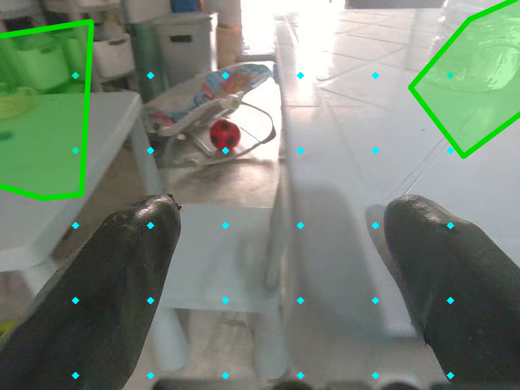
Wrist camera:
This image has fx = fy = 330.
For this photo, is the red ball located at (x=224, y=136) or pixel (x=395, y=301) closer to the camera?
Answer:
Pixel (x=395, y=301).
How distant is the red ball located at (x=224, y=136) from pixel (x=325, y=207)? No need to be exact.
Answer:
1.24 m.
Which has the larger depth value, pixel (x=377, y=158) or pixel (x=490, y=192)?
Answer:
Pixel (x=377, y=158).
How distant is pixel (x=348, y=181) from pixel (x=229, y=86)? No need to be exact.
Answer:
1.35 m.
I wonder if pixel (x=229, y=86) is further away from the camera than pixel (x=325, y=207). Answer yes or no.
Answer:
Yes.
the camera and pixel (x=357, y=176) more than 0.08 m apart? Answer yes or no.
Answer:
Yes.
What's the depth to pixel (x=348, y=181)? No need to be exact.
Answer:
0.15 m.
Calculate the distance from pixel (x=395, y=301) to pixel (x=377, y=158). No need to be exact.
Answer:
0.09 m.
